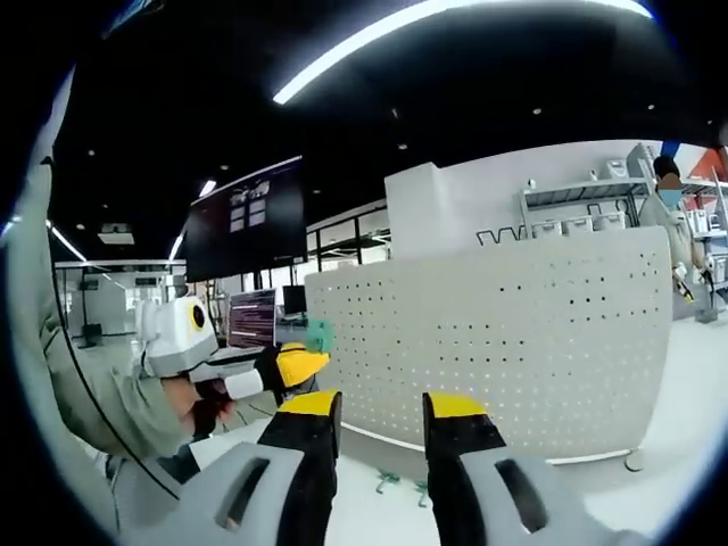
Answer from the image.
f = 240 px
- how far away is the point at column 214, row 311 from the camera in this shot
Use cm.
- 377.1 cm
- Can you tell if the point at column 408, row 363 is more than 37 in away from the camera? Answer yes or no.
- no
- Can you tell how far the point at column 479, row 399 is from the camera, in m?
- 0.320 m
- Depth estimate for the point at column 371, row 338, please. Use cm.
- 43.8 cm
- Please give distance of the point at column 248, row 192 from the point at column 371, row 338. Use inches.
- 25.6 in
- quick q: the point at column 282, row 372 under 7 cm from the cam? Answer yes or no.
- no
